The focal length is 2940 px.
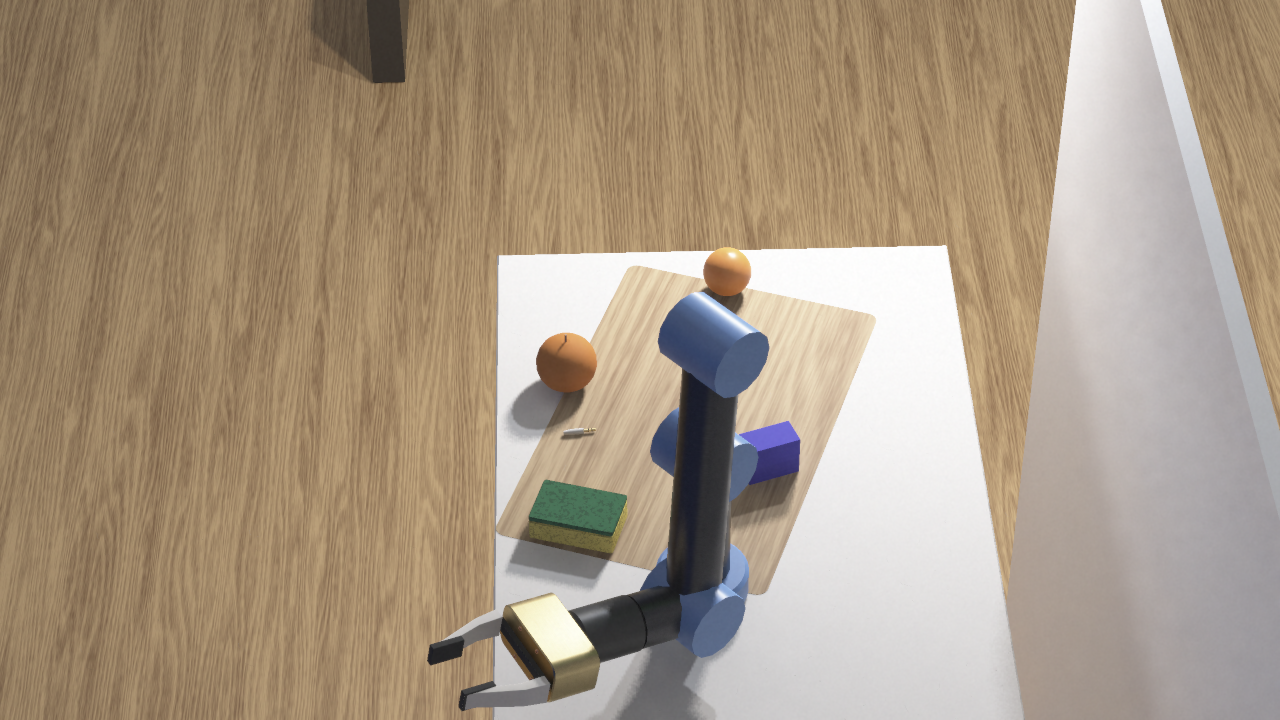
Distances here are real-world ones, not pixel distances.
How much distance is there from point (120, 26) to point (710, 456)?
2741 mm

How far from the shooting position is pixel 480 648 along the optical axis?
4.203 m

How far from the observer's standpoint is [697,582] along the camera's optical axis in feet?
9.620

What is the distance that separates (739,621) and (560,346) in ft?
1.503

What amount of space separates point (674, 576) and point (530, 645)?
17.0 cm

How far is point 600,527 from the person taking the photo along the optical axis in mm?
3115

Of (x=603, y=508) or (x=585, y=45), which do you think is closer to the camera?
(x=603, y=508)

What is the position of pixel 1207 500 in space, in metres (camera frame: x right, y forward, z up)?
(0.513, 2.652, -0.127)

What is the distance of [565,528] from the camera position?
312.4cm

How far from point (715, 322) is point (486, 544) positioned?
1.579m

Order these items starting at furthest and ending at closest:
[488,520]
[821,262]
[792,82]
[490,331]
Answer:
[792,82]
[490,331]
[488,520]
[821,262]

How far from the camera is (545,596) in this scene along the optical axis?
9.552 ft

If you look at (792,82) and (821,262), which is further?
(792,82)

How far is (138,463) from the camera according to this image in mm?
4487

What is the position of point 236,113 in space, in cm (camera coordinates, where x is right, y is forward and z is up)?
(-70.6, 513.7, 43.1)

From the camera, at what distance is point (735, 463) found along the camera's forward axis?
2930 millimetres

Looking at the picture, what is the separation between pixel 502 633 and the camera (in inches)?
114.33
